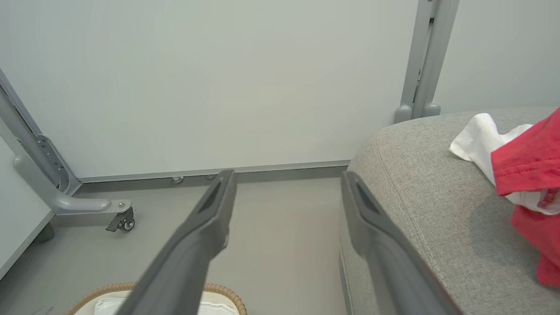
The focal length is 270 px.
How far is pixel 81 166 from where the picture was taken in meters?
0.755

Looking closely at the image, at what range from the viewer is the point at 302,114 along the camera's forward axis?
654 millimetres

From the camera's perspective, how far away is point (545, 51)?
1.810ft

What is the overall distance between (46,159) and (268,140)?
0.625 meters

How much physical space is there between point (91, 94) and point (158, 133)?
17.6 cm

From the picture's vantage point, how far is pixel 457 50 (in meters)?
0.561

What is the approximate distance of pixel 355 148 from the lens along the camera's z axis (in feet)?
2.330

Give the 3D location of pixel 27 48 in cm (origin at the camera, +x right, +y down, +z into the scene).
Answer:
(-56.3, -24.5, 55.8)

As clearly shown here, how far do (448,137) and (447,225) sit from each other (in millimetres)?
134

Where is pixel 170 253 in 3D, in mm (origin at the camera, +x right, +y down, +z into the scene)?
(-30, 26, 72)

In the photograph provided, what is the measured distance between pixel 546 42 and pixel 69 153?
120.8cm

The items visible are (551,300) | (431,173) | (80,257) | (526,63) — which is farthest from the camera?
(80,257)

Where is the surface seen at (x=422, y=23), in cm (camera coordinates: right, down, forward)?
(29.4, -27.7, 53.5)

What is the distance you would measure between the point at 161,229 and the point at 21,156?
0.364m

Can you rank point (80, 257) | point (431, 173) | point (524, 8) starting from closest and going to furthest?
point (431, 173), point (524, 8), point (80, 257)

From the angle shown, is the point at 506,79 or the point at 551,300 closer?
the point at 551,300

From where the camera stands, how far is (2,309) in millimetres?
550

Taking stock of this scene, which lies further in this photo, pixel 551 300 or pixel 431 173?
pixel 431 173

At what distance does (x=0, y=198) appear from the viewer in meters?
0.547

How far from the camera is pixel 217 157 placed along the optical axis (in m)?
0.734

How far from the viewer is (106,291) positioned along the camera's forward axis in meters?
0.413

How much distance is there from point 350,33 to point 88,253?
0.816 meters

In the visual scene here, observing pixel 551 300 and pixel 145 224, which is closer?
pixel 551 300
